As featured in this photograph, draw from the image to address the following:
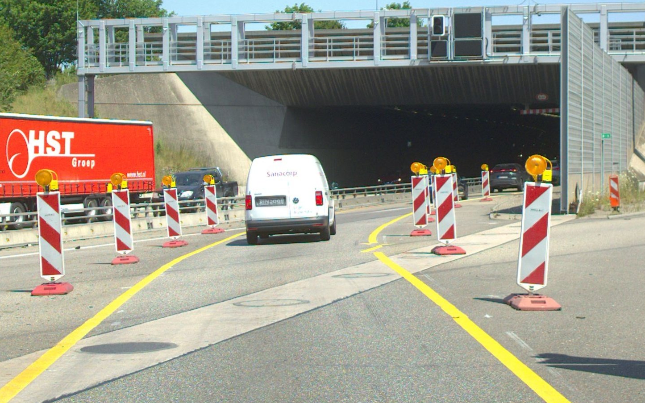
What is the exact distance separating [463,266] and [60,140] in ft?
117

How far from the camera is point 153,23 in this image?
257ft

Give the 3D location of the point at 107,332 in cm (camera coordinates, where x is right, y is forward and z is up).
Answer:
(-190, 1354, -115)

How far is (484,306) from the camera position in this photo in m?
15.5

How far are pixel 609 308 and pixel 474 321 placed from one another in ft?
6.61

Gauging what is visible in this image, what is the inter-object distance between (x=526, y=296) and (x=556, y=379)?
5.20 metres

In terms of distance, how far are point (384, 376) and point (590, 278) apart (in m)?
9.14

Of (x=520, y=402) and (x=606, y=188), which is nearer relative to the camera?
(x=520, y=402)

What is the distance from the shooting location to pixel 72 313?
15684mm

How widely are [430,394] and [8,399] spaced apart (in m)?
2.67

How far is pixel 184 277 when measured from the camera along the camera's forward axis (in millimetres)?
20750

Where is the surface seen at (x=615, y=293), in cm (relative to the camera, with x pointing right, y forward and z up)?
(326, 1711, -102)

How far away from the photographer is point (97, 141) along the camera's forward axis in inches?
2264

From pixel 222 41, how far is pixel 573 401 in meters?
68.9

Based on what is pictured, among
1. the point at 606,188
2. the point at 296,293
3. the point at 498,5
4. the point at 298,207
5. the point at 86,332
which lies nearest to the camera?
the point at 86,332

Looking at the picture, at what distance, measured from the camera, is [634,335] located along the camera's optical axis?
13099 mm

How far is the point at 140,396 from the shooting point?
968 cm

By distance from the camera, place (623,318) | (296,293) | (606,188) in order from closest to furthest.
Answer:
(623,318), (296,293), (606,188)

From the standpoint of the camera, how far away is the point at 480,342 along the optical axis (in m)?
12.6

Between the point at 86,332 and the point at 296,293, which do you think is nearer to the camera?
the point at 86,332

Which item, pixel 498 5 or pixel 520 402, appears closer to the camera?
pixel 520 402

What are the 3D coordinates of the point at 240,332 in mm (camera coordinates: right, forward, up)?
(-700, 13049, -1113)

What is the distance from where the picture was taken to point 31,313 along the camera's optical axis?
1576cm
